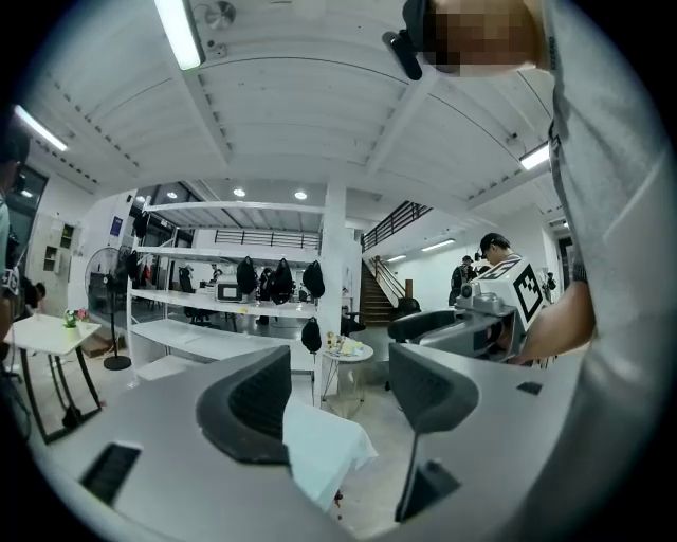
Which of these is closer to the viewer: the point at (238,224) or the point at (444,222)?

the point at (238,224)

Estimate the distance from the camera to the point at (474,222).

3.02 meters

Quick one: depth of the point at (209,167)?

1.59 meters

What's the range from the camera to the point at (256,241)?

5.93 meters

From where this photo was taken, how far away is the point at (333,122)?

1.29 meters

